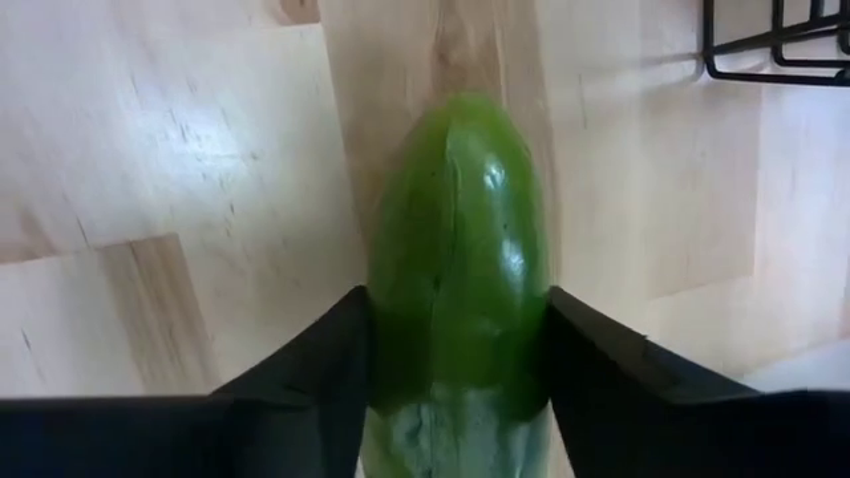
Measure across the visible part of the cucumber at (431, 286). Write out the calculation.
True span ≈ 3.9 cm
Endpoints: (368, 286), (547, 286)
Span in pixels = 547 − 368 = 179 px
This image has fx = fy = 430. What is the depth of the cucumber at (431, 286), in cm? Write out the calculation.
Distance from the camera = focal length × true span ÷ span in pixels = 430 × 3.9 ÷ 179 = 9.4 cm
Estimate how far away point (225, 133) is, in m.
0.10
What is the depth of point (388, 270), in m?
0.09
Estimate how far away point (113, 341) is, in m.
0.11
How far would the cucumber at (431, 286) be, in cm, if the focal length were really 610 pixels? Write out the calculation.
Distance from the camera = focal length × true span ÷ span in pixels = 610 × 3.9 ÷ 179 = 13.3 cm
